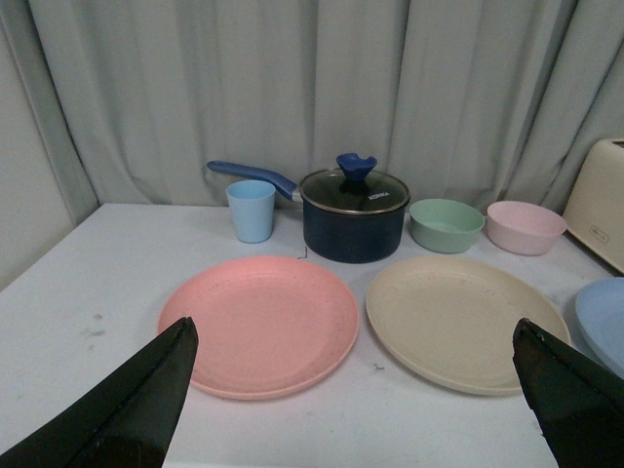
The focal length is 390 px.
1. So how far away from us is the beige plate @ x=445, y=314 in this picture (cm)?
It's about 48.1 cm away.
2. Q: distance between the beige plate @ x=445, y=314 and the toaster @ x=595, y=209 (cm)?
Approximately 33.7 cm.
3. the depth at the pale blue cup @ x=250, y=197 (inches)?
Depth: 25.0 in.
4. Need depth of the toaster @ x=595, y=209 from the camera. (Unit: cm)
The toaster @ x=595, y=209 sits about 60.5 cm away.
